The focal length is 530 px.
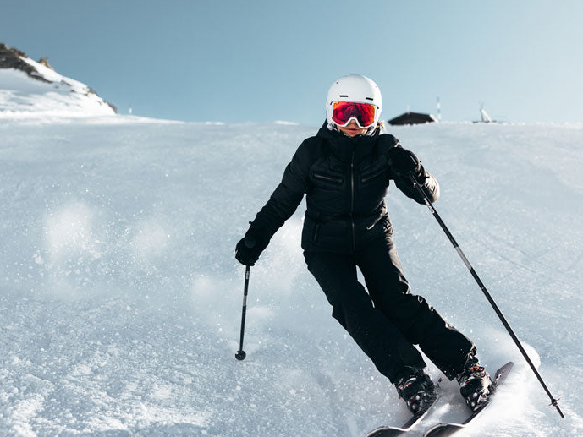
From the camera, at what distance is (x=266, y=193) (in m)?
6.67

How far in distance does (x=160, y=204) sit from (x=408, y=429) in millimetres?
4375

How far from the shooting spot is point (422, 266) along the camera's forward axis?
481cm

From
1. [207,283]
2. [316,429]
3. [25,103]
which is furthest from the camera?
[25,103]

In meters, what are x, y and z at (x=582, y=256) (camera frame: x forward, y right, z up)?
(4.75, 2.80, -0.37)

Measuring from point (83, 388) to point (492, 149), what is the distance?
7.63 m

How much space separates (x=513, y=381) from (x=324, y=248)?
1.33 metres

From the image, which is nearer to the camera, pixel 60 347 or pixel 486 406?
pixel 486 406

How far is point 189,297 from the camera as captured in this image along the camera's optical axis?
4.33m

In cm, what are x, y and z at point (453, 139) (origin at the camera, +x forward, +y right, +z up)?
(988, 313, 153)

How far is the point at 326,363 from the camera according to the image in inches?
131

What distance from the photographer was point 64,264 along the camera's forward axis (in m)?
4.81

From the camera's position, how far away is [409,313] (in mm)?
2927

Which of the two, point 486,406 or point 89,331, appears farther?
point 89,331

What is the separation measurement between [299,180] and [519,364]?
5.77 ft

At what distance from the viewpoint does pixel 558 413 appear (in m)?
2.49

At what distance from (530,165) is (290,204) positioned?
18.3 feet

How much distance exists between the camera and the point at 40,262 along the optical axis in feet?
15.9

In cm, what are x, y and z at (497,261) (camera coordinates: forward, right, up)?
(487, 198, -42)

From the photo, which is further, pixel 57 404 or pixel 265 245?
pixel 265 245

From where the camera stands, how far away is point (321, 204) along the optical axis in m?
3.21

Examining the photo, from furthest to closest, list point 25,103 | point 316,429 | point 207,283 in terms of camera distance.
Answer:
point 25,103 → point 207,283 → point 316,429

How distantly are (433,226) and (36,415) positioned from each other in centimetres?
424
